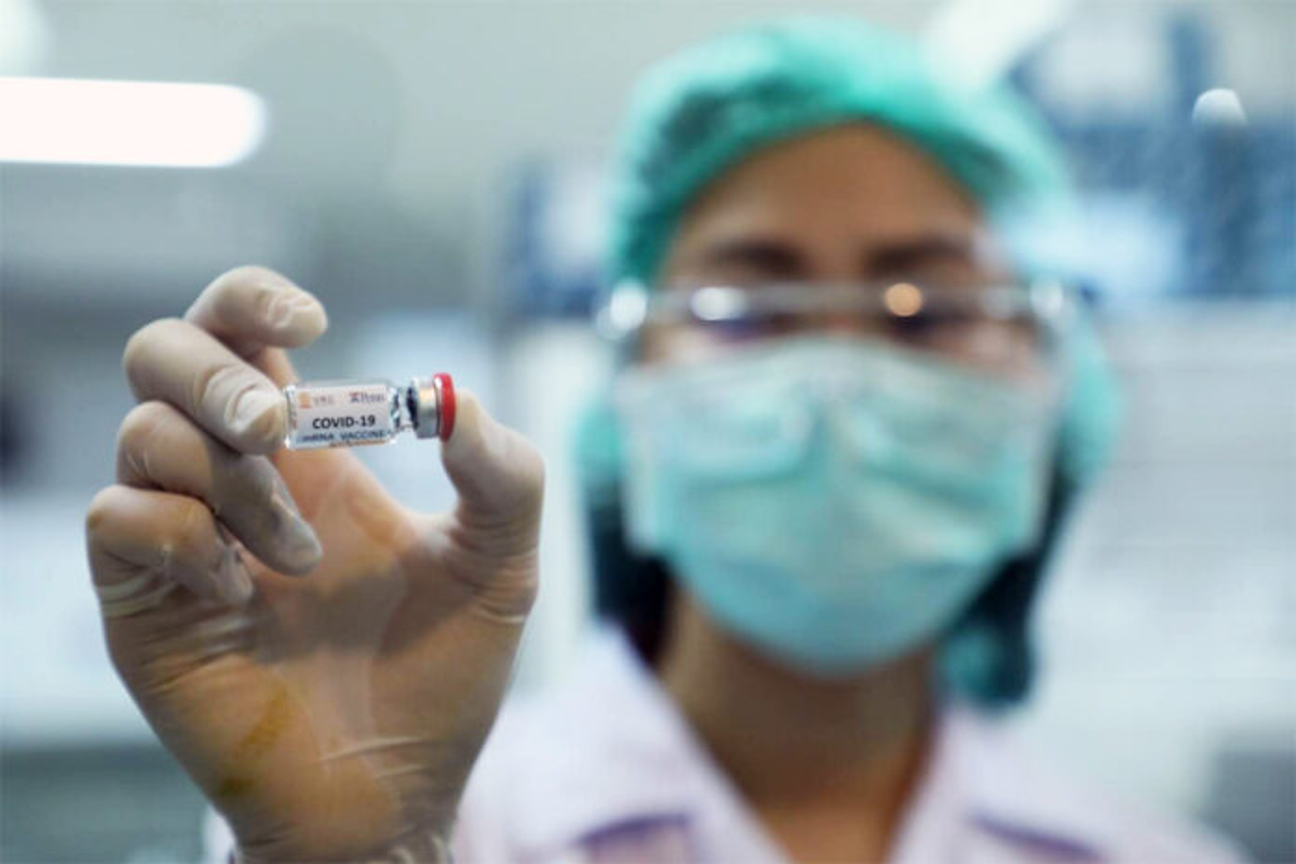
**Width across the vaccine vial at pixel 367,412, please. (Unit: mm) Reply in plain English.**
Somewhere near 12 millimetres.

**Does the hair net at pixel 783,107 have a width larger than 300 millimetres?**
no

**Check the length of the safety glasses. (Unit: mm) Reply in plain English.**
151 millimetres.

**Estimate the physical length of the vaccine vial at pixel 367,412 from the picture. (Unit: mm) Reply in plain English.**
I'd put the vaccine vial at pixel 367,412 at 34 millimetres.

